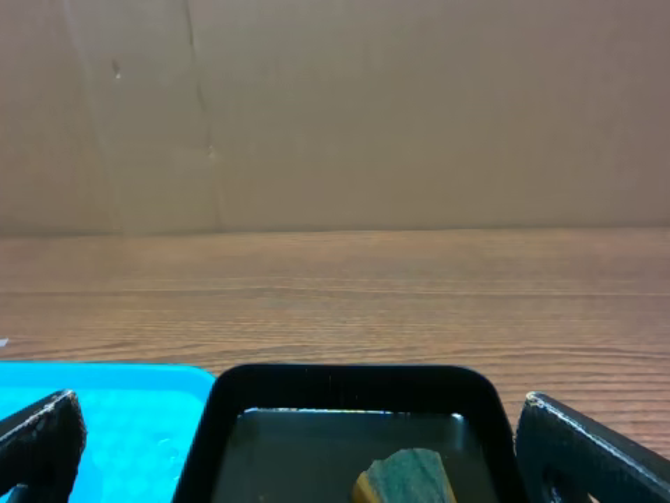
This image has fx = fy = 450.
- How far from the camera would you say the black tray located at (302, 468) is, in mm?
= 292
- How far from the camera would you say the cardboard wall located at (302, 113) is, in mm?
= 569
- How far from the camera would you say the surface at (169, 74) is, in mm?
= 544
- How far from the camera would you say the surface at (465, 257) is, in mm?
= 560
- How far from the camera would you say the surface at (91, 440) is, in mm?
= 310
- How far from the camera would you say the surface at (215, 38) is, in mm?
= 526
